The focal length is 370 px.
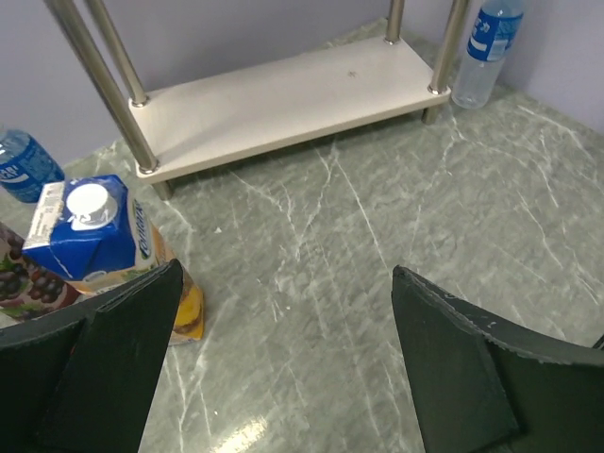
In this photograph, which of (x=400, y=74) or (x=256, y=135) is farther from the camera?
(x=400, y=74)

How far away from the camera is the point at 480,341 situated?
0.076 metres

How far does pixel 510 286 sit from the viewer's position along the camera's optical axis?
46.6 centimetres

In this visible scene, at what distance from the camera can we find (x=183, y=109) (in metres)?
0.595

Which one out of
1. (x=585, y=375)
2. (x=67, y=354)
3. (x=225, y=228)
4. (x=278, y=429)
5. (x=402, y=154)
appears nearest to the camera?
(x=585, y=375)

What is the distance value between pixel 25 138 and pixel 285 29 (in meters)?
0.505

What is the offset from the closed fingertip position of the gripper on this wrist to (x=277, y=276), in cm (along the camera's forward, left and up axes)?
(34.2, 2.4, -4.6)

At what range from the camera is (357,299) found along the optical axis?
467mm

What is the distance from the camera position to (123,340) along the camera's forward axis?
10.1 centimetres

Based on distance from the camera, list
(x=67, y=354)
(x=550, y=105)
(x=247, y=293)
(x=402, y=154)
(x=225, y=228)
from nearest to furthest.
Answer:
(x=67, y=354) → (x=247, y=293) → (x=225, y=228) → (x=402, y=154) → (x=550, y=105)

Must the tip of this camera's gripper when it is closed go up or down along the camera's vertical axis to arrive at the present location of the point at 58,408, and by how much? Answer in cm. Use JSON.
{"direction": "down", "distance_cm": 1.9}

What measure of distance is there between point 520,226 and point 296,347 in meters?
0.354

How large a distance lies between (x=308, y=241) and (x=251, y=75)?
32.0 cm

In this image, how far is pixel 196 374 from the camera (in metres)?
0.426

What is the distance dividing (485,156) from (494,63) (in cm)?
14.8

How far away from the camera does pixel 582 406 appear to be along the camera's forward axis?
52 millimetres

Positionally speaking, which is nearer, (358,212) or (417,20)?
(358,212)

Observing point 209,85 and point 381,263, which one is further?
point 209,85

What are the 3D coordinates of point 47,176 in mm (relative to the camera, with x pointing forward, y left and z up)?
(449, 311, 64)

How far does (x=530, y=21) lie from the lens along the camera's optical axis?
636 millimetres

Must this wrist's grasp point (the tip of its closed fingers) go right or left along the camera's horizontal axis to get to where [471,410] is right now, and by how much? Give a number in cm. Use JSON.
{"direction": "right", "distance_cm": 4.3}

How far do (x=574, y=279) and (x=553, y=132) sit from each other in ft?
0.925

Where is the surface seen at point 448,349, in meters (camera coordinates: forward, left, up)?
(0.092, -0.037, -0.030)

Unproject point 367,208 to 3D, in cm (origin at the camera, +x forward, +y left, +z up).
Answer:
(54.6, -9.8, 3.1)

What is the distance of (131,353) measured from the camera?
107mm

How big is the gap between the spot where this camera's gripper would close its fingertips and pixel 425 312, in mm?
59

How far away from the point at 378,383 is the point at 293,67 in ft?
1.712
